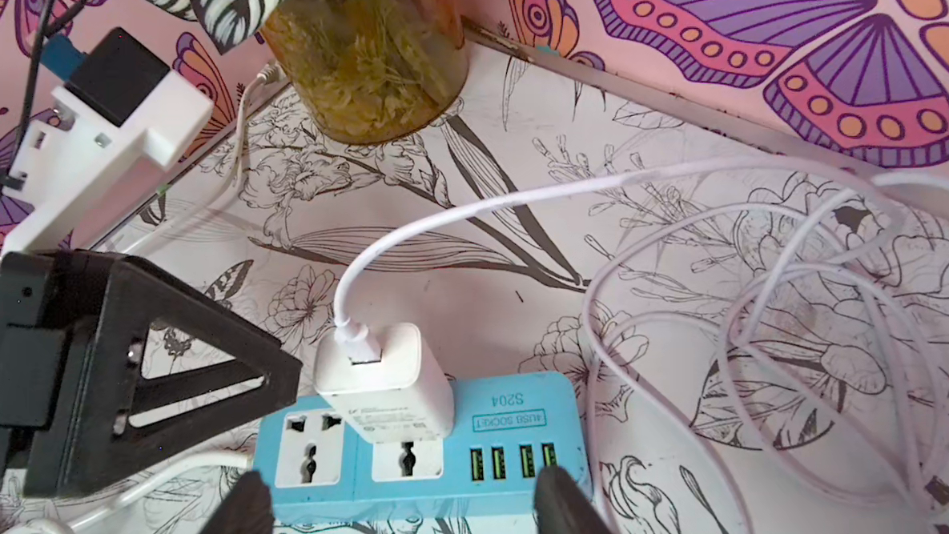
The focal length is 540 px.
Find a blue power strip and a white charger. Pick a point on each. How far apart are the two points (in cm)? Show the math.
Blue power strip: at (335, 477), depth ≈ 25.1 cm
White charger: at (389, 394), depth ≈ 21.1 cm
Offset in the image plane ≈ 5.6 cm
Depth offset = 25.1 − 21.1 = 4.0 cm
Straight-line distance = √(offset in the image plane² + depth offset²) = √(5.6² + 4.0²) = 6.9 cm
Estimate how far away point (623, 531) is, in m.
0.231
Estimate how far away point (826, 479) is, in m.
0.221
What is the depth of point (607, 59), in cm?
42.2
